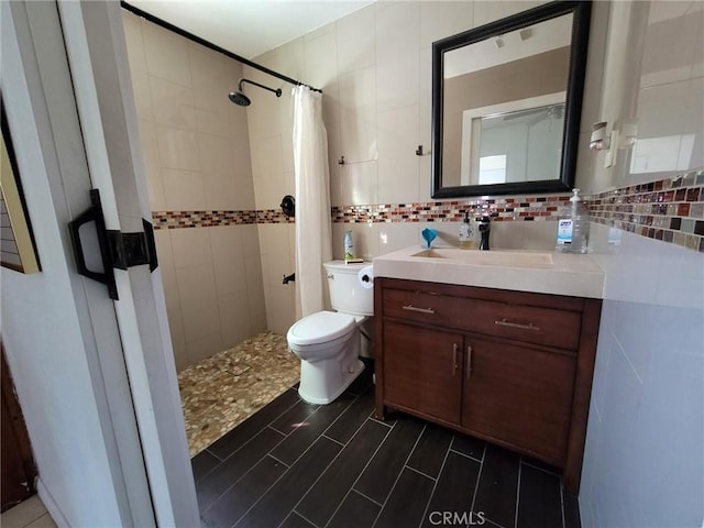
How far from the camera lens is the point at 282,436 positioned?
140 cm

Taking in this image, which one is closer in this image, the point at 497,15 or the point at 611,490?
the point at 611,490

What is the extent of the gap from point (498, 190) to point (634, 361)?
40.8 inches

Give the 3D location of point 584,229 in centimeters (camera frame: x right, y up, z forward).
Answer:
(103, 15, 127)

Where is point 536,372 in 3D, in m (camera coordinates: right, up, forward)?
(0.68, -0.40, 1.06)

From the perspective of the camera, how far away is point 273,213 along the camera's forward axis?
236 centimetres

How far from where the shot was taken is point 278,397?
1696 mm

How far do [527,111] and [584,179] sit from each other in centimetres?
41

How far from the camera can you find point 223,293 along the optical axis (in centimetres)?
225

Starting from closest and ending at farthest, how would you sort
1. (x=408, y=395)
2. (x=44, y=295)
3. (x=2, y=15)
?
1. (x=2, y=15)
2. (x=44, y=295)
3. (x=408, y=395)

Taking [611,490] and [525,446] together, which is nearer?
[611,490]

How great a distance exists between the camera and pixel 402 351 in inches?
52.5

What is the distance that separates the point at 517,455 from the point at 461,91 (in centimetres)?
175

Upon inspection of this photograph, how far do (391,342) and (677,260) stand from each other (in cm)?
103

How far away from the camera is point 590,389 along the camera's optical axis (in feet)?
3.20

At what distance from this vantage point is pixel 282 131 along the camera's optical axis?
7.11 ft

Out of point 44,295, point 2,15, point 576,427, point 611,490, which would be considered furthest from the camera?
point 576,427

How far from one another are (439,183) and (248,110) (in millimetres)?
1671

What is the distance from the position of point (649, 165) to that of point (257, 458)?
1.65 metres

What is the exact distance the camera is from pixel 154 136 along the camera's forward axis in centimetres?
177

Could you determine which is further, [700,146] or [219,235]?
[219,235]

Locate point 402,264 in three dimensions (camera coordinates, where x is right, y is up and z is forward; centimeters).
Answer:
(22, 0, 125)

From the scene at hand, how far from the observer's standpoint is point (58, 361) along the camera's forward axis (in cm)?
61
